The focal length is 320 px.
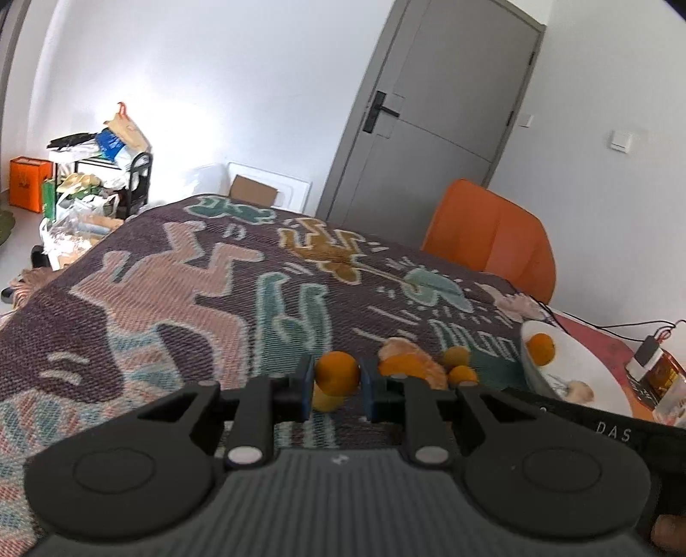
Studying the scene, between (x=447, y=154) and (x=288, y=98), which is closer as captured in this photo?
(x=288, y=98)

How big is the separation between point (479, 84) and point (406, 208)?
0.868 meters

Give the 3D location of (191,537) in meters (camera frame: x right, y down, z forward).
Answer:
(-0.024, 0.040, 0.035)

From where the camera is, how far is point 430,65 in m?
1.344

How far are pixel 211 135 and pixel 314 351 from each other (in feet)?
5.396

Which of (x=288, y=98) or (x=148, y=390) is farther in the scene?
(x=288, y=98)

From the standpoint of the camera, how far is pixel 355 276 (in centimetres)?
38.8

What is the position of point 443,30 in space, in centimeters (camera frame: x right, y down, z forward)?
(55.8, -137.3, 123.1)

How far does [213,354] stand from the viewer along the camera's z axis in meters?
0.211

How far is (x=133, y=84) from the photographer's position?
4.107ft

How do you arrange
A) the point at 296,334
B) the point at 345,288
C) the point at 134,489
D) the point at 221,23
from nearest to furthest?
the point at 134,489
the point at 296,334
the point at 345,288
the point at 221,23

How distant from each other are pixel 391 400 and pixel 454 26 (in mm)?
1929

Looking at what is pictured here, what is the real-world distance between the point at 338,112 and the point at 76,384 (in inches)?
64.97

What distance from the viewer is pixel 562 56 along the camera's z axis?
1039 millimetres

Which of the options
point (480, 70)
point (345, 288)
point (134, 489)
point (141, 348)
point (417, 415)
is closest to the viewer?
point (134, 489)

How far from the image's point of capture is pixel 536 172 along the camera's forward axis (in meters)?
1.282

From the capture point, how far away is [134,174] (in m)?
1.363

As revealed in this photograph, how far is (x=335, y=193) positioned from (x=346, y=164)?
0.173 m

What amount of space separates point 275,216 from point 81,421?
1.310 feet

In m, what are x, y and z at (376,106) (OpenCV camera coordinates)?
(0.192, -0.935, 1.459)

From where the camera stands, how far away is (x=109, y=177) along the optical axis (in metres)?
1.306

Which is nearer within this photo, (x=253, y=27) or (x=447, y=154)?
(x=253, y=27)

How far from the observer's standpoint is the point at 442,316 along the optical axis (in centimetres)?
37.9
